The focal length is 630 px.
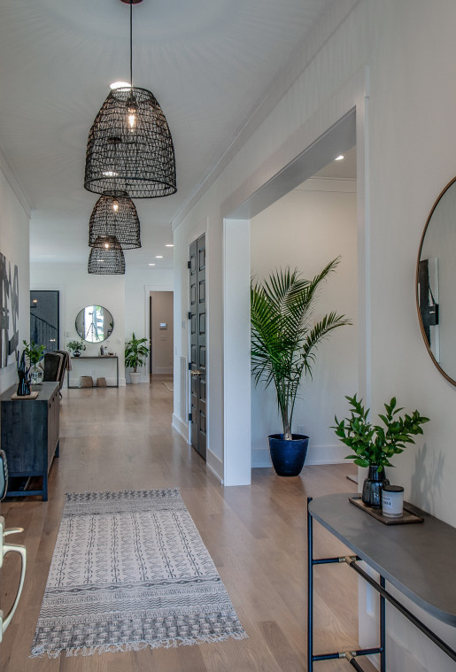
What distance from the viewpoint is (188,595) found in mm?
3151

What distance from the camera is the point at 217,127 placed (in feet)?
14.7

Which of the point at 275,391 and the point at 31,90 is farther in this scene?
the point at 275,391

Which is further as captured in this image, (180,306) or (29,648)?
(180,306)

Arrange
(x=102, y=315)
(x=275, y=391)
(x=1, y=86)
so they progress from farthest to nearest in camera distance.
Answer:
1. (x=102, y=315)
2. (x=275, y=391)
3. (x=1, y=86)

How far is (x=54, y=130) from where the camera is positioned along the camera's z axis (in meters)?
4.51

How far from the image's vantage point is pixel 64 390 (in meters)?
13.3

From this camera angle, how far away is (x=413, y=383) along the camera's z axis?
2.18 meters

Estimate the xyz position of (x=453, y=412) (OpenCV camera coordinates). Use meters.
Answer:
(0.68, 0.23, 1.93)

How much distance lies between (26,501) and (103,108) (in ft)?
11.0

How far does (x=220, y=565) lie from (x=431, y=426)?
191cm

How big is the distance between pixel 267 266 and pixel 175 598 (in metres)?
3.48

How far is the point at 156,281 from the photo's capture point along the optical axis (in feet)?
50.1

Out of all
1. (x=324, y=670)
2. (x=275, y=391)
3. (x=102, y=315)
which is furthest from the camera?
(x=102, y=315)

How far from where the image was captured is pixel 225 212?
16.8 ft

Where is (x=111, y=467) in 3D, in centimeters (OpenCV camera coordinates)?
(-110, 124, 600)

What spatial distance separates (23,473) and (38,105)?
2.68 m

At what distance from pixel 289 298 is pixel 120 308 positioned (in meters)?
9.05

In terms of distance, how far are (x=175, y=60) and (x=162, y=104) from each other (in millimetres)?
681

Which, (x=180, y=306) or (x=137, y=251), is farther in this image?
(x=137, y=251)

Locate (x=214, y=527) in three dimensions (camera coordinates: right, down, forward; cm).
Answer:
(-9, 125, 422)

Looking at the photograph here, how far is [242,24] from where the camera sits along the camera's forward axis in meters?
2.92

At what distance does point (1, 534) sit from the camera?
121cm
